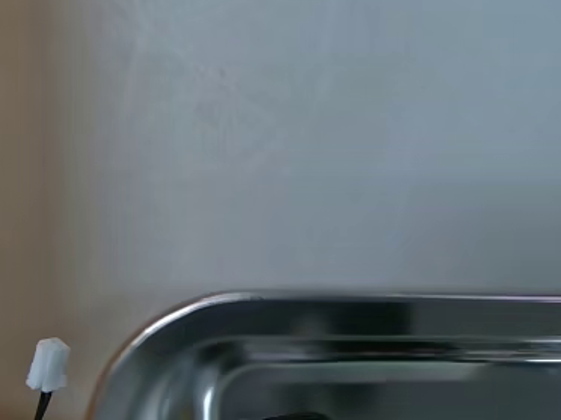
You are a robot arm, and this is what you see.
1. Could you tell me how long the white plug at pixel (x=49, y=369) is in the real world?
16 mm
